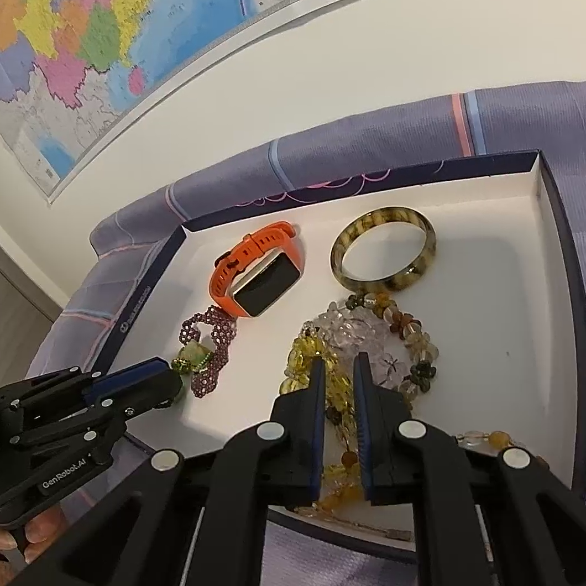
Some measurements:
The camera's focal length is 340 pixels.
width of the orange smartwatch at (242,292) - 64 millimetres.
